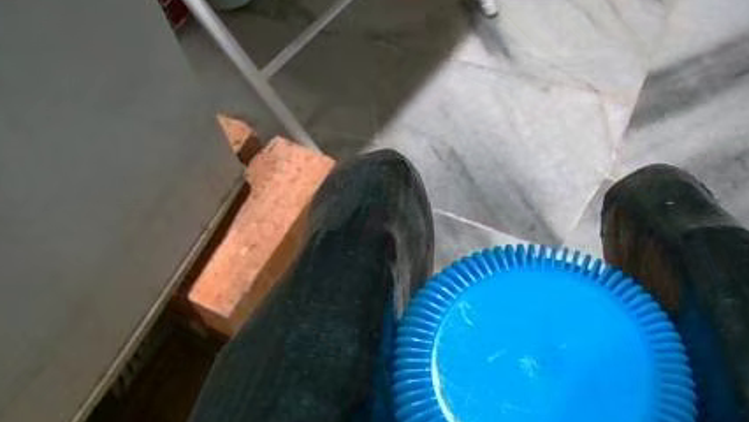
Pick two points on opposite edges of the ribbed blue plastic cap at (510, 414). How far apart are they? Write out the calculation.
Real span ≈ 2.8 cm
Endpoints: (396, 414), (695, 414)
Span in the image = 695 - 396 = 299 px
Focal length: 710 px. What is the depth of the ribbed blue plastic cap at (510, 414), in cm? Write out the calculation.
Depth = focal length × real span / span in the image = 710 × 2.8 / 299 = 6.6 cm
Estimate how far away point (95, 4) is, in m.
0.50
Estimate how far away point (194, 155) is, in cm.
66.6
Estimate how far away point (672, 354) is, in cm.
6.9
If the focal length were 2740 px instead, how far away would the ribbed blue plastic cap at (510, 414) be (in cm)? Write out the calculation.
Depth = focal length × real span / span in the image = 2740 × 2.8 / 299 = 25.7 cm
